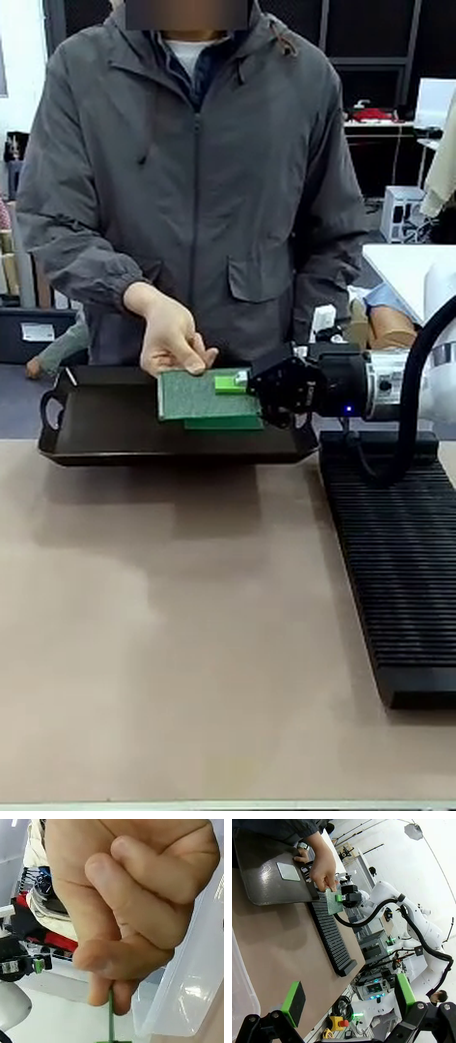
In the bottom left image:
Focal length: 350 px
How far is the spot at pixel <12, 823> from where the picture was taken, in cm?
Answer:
511.2 centimetres or so.
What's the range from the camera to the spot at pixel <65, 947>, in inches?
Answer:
About 81.2 inches.
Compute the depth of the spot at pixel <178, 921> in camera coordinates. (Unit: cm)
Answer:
It's about 18.2 centimetres away.
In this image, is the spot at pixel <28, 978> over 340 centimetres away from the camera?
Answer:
no
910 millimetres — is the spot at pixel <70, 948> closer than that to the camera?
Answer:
no
